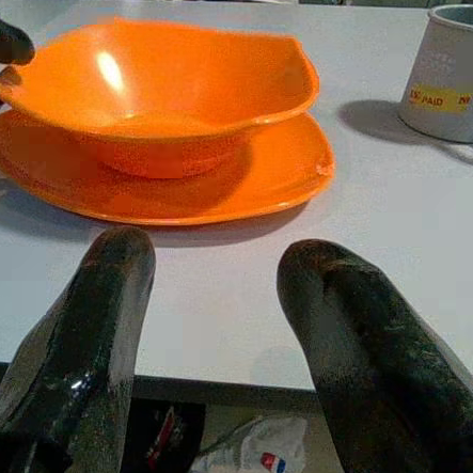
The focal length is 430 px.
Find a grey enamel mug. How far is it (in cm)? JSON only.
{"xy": [463, 93], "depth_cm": 29.2}
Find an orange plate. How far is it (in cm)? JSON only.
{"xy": [283, 168], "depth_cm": 26.2}
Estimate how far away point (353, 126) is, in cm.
32.9
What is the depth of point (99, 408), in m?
0.059
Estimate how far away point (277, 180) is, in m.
0.251
